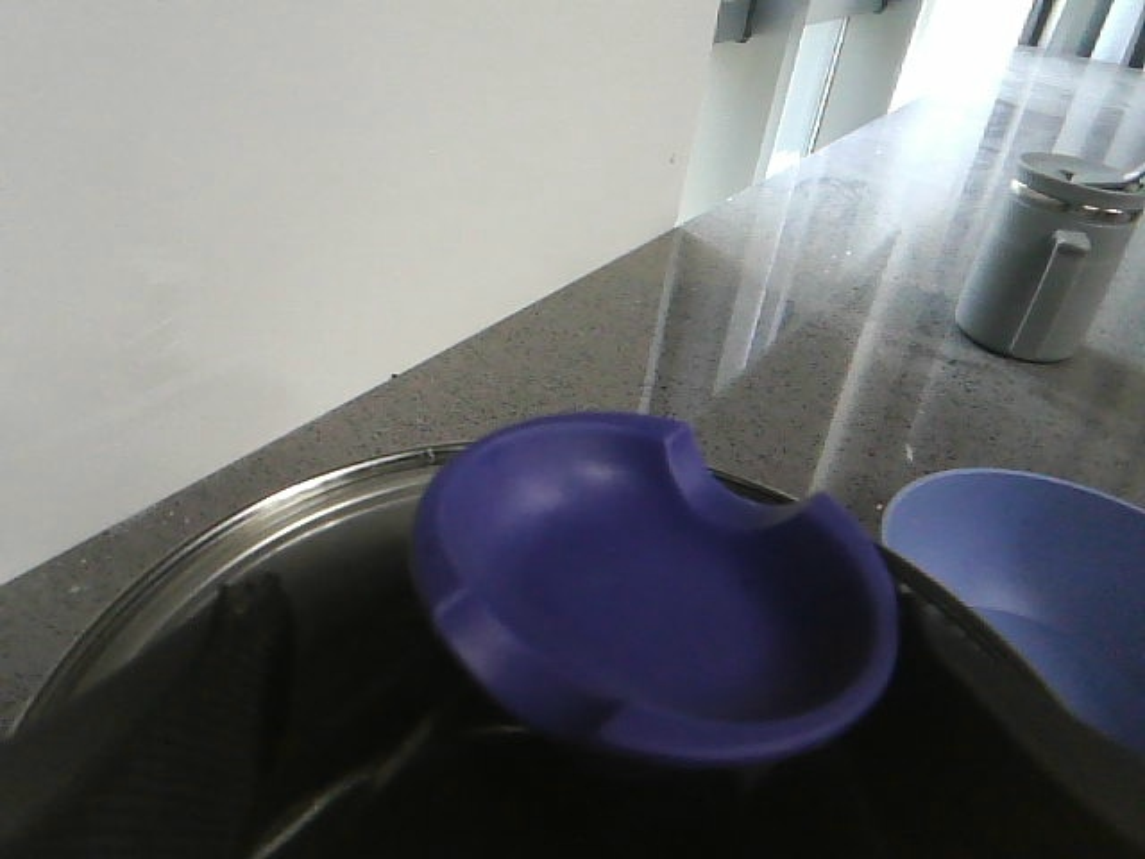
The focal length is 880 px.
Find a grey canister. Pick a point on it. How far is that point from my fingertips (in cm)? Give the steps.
Where the fingertips would meet: at (570, 644), depth ~ 11.6 cm
Grey canister: at (1060, 233), depth ~ 55.7 cm
Ahead = object depth - fingertip depth = 55.7 - 11.6 = 44.1 cm
Right of the fingertips ~ 30.5 cm
Down from the fingertips ~ -13.3 cm
Distance = sqrt(ahead**2 + right**2 + down**2) = sqrt(44.1**2 + 30.5**2 + (-13.3)**2) = 55.2 cm
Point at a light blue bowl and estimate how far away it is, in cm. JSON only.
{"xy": [1043, 553], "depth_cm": 37.0}
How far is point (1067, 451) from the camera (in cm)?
51.5
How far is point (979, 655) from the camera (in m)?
0.096
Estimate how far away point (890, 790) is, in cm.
10.6
